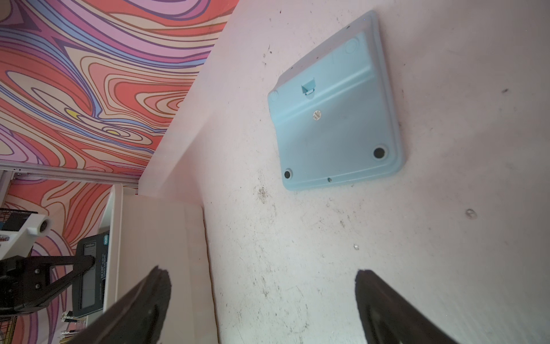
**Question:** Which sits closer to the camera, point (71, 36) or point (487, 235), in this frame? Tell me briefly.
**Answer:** Pretty sure it's point (487, 235).

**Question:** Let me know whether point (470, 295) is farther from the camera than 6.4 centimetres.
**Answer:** yes

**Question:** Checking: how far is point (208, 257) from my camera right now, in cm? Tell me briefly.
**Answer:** Estimated at 34.5 centimetres.

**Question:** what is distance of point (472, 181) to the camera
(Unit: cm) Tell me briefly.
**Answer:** 12.5 centimetres.

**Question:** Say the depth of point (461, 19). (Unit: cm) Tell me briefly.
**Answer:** I'd estimate 13.9 centimetres.

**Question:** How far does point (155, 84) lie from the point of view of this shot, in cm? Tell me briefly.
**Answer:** The camera is 53.9 centimetres from point (155, 84).

